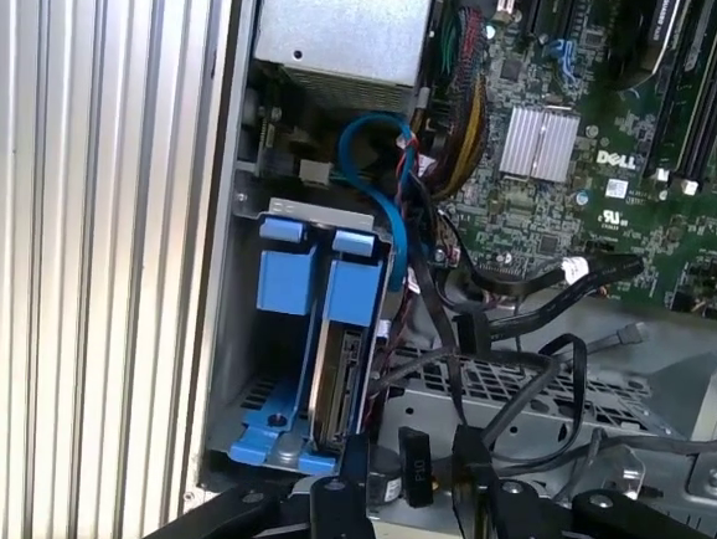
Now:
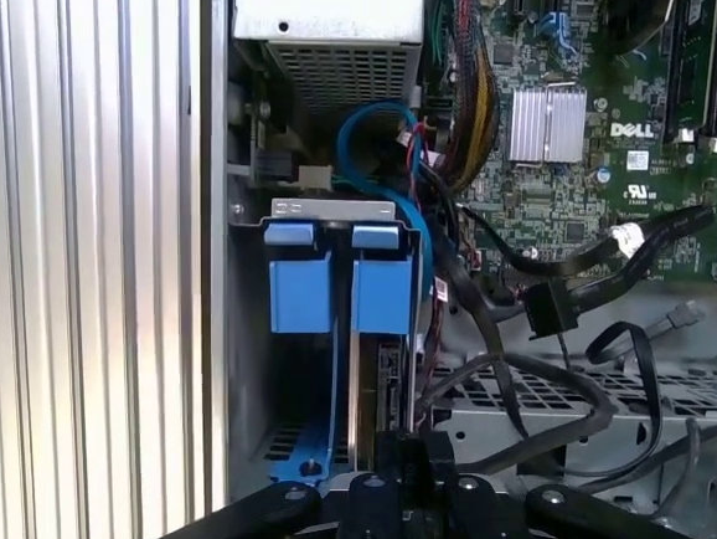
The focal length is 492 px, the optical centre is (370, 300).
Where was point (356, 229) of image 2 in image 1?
[338, 234]
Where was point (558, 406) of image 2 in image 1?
[499, 399]
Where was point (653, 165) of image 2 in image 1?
[629, 195]
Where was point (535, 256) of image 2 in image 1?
[508, 261]
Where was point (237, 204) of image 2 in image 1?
[242, 193]
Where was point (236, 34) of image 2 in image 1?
[256, 54]
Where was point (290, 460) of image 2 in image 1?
[262, 410]
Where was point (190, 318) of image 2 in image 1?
[191, 268]
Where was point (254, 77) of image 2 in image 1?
[270, 84]
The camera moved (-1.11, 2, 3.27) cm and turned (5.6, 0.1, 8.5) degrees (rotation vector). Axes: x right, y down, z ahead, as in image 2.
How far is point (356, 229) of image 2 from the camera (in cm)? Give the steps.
Same point in image 1: (338, 234)
Lens distortion: small
Without the rotation = (338, 234) rotated by (-5.6, -0.1, -8.5) degrees = (332, 288)
Shift in y = 288 - 229 = 59 px
Pixels from centre = 288 - 300 = -12 px
Depth = (focal length · move down - pixels from centre · move ahead) / shift = (492 · 2 - (-12) · 3.27) / 59 = (984 - (-39.24)) / 59 = 1023.24 / 59 = 17.3 cm
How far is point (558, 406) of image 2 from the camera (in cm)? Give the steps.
Same point in image 1: (499, 399)
Lens distortion: small
Without the rotation = (499, 399) rotated by (-5.6, -0.1, -8.5) degrees = (518, 429)
Shift in x = 518 - 558 = -40 px
Pixels from centre = 518 - 370 = 148 px
Depth = (focal length · move right - pixels from centre · move ahead) / shift = (492 · (-1.11) - 148 · 3.27) / (-40) = (-546.12 - 483.96) / (-40) = -1030.08 / (-40) = 25.8 cm
